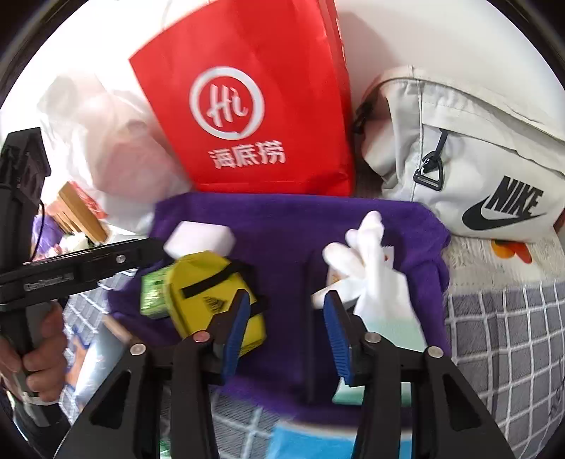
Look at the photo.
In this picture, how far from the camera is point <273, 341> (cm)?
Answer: 17.9
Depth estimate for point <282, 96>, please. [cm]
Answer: 16.8
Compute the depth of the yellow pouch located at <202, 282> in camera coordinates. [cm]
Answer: 19.8
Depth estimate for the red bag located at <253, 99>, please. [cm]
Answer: 17.4
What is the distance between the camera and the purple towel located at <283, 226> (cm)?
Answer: 26.1
